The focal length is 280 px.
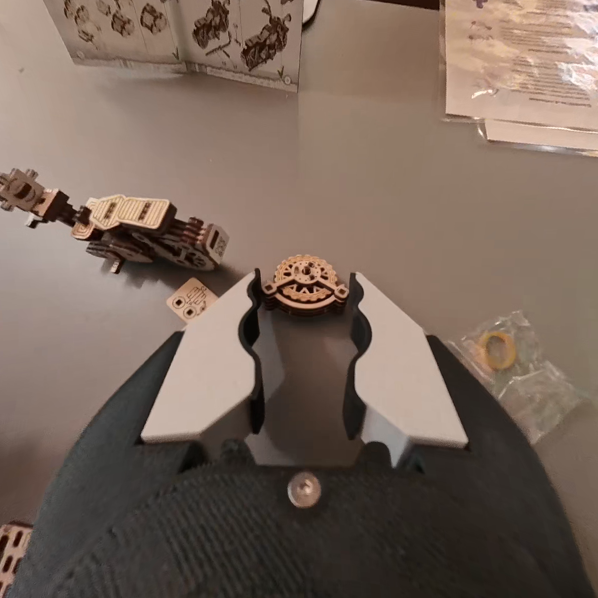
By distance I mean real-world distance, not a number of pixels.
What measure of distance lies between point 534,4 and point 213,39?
0.938ft

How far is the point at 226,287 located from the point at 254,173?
0.09 m

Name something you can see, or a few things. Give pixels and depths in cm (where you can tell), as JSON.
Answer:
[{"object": "part-built wooden motorcycle model", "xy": [136, 229], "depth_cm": 12.7}, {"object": "instruction booklet", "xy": [190, 21], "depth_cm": 19.7}, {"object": "yellow ring", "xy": [505, 360]}]

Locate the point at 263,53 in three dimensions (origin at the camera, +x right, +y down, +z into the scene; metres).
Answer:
(-0.025, -0.178, 0.200)

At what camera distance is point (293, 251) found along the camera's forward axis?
0.17 meters

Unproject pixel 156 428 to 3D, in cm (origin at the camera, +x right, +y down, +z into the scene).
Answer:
(-3.2, 3.0, 6.5)

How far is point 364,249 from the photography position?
171 millimetres

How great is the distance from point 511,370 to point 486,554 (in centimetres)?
13.4

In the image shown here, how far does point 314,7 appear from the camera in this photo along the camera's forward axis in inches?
9.44

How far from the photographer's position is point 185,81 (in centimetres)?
22.0

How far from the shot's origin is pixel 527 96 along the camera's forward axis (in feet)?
0.68

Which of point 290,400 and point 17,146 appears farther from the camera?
point 17,146

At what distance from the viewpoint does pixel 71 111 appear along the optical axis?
211mm

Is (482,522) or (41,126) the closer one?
(482,522)

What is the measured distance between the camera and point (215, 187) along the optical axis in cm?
18.8

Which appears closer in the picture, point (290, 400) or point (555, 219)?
point (290, 400)

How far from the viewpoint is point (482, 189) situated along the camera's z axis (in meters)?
0.18

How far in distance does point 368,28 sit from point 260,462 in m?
0.34
